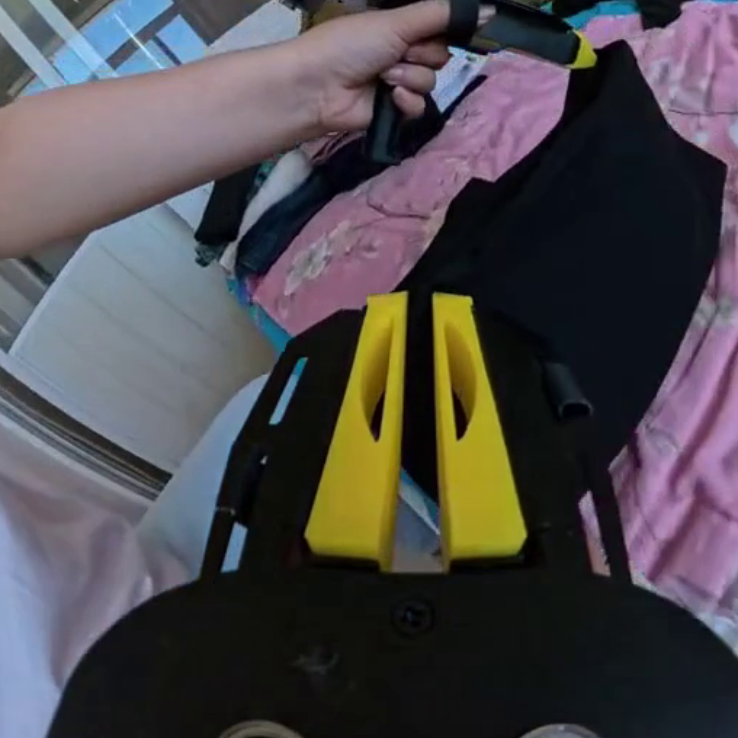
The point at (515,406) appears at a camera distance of 81 mm.
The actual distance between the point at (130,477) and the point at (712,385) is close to 1560 mm.
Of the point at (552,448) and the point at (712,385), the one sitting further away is the point at (712,385).
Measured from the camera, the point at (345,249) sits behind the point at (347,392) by 433 mm.
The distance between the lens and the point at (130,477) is 1292 mm.
